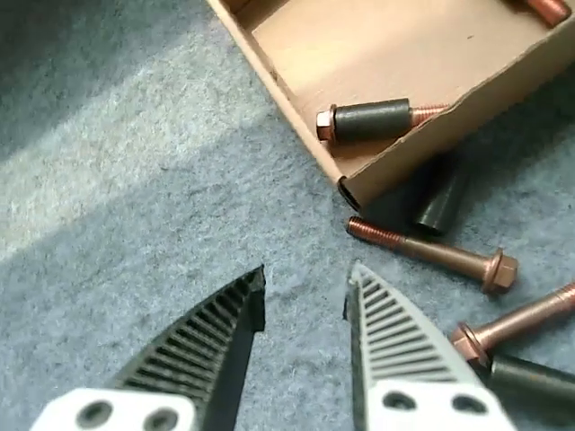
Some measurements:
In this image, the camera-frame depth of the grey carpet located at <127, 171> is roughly 10.2 inches.
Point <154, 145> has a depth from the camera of 10.1 inches.
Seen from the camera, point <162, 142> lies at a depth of 10.0 inches.
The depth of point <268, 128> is 9.0 inches.
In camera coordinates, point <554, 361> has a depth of 6.4 inches.
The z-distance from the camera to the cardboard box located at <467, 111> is 6.4 inches.
